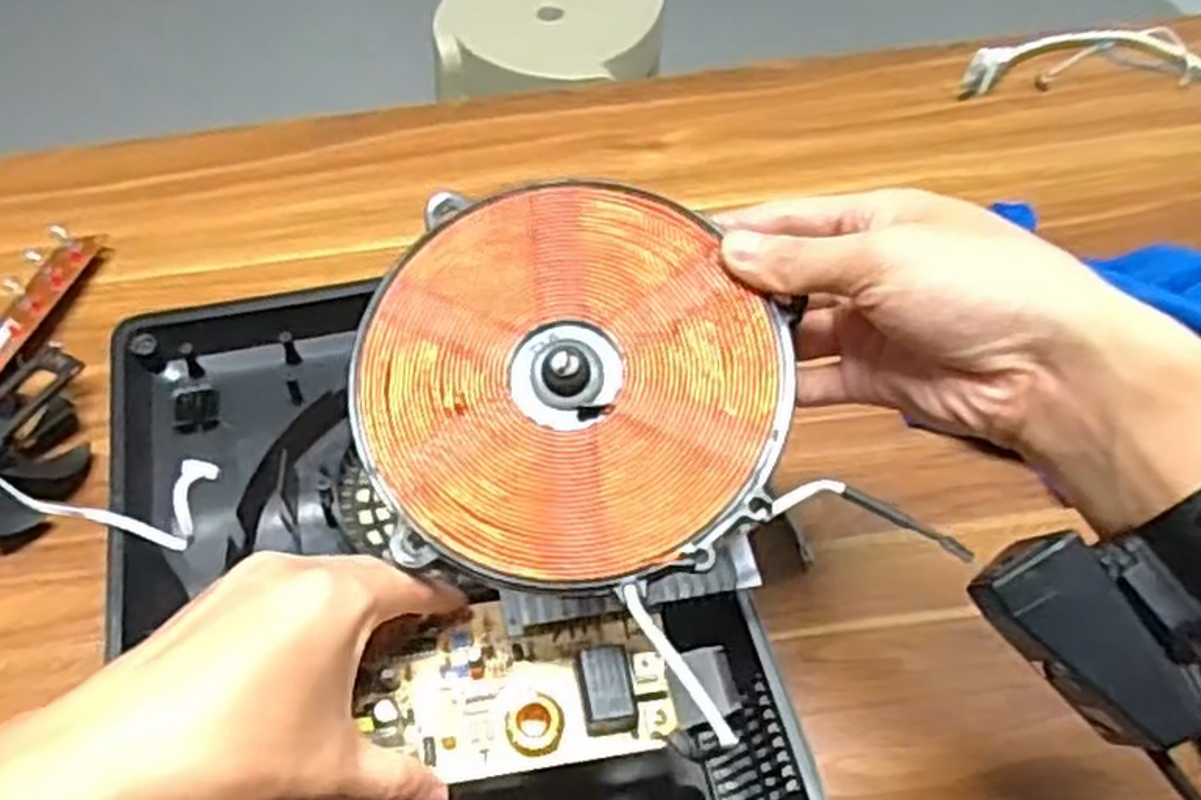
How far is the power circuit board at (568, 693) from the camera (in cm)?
37.8
